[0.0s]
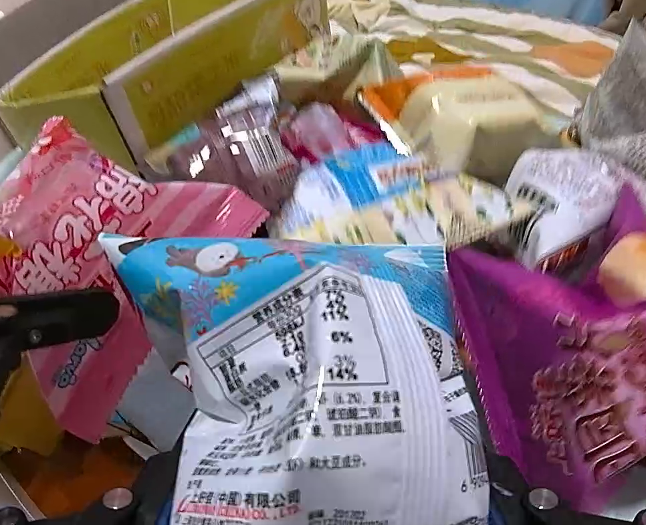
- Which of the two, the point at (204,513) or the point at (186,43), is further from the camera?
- the point at (186,43)
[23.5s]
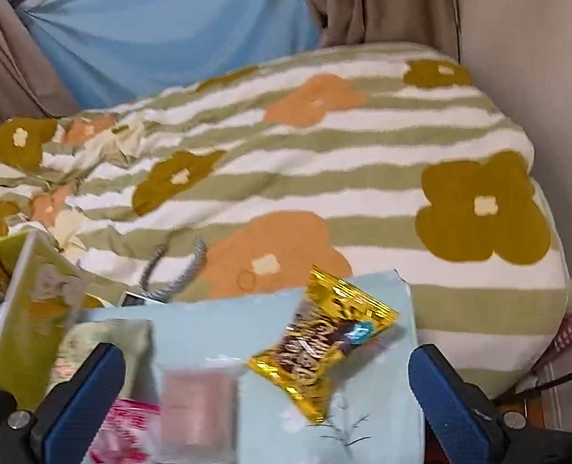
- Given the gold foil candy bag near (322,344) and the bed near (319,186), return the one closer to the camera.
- the gold foil candy bag
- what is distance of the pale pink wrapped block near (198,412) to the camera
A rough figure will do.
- about 25 cm
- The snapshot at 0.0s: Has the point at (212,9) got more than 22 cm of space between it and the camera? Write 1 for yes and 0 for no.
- 1
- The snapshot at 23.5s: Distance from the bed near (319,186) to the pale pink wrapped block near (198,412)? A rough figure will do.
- about 52 cm
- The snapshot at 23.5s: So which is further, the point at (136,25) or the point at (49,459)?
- the point at (136,25)
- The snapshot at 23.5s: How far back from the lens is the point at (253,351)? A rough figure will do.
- about 32 cm
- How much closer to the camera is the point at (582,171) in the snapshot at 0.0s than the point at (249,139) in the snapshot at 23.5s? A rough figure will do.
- 67 cm
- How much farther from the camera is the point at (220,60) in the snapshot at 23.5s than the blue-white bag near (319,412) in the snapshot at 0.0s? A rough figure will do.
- 128 cm
